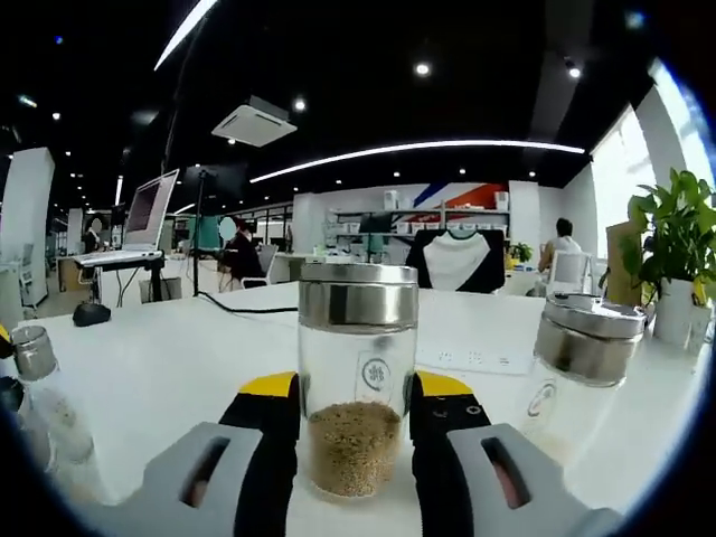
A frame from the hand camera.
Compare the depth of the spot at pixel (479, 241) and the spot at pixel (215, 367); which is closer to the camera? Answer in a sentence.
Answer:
Of the spot at pixel (215, 367) and the spot at pixel (479, 241), the one nearer the lens is the spot at pixel (215, 367).
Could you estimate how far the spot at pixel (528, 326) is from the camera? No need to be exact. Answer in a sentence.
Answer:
The spot at pixel (528, 326) has a depth from the camera of 0.38m.
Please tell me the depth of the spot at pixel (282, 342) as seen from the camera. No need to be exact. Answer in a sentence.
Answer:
The spot at pixel (282, 342) appears at a camera distance of 0.32m.
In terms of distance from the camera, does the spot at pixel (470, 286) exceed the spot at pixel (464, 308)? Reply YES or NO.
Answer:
YES
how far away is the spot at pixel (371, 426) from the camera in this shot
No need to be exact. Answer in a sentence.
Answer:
The spot at pixel (371, 426) sits 0.08m from the camera.
